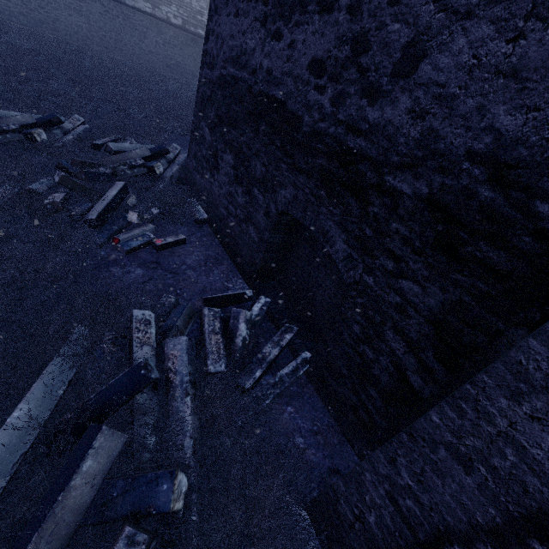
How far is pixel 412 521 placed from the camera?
1374mm

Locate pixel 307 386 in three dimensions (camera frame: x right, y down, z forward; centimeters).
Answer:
(38, 130, 318)

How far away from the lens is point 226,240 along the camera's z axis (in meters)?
4.68

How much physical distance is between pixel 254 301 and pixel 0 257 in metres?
2.77

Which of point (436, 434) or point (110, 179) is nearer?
point (436, 434)

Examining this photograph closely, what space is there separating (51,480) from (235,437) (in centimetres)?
116

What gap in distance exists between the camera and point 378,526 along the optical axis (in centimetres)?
154

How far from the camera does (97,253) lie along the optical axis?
357cm

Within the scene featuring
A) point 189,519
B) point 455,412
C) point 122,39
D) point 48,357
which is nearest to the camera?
point 455,412

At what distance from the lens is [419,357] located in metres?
2.10

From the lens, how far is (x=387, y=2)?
6.63ft

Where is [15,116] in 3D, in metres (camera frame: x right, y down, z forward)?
(-4.49, -2.75, 4.77)

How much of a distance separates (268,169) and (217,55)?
2448mm

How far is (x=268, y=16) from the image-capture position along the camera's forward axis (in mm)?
3178

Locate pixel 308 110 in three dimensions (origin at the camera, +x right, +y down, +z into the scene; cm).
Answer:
(34, -167, 279)

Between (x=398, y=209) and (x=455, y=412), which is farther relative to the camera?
(x=398, y=209)

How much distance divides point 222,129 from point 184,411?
4.04 meters

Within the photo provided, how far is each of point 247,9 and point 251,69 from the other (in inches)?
29.9

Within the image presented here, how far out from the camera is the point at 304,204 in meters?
2.98

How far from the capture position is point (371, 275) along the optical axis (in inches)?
93.8

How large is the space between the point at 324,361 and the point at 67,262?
314 centimetres

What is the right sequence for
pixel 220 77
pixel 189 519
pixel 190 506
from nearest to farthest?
pixel 189 519 → pixel 190 506 → pixel 220 77

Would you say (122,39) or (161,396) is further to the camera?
(122,39)
